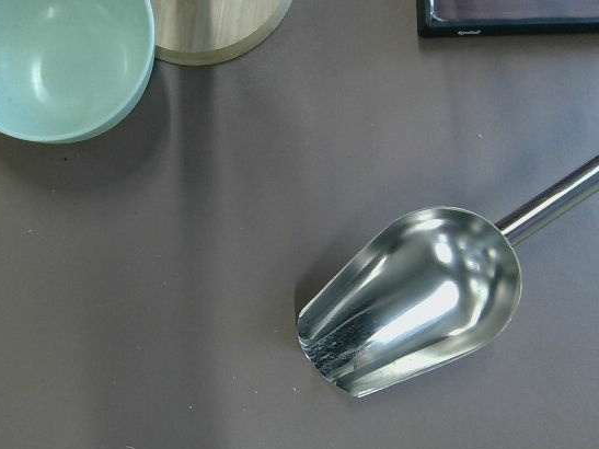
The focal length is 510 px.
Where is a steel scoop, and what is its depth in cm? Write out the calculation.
Pixel: (413, 301)
Endpoints: (430, 208), (489, 341)
Apparent size = √((489 − 430)² + (341 − 208)²) = 145 px
Real size ≈ 9.3 cm
Distance = focal length × real size / apparent size = 510 × 9.3 / 145 = 32.7 cm
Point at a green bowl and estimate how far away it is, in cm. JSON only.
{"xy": [48, 66], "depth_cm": 36.7}
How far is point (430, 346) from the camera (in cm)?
33.6
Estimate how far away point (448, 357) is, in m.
0.332
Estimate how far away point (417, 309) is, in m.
0.340
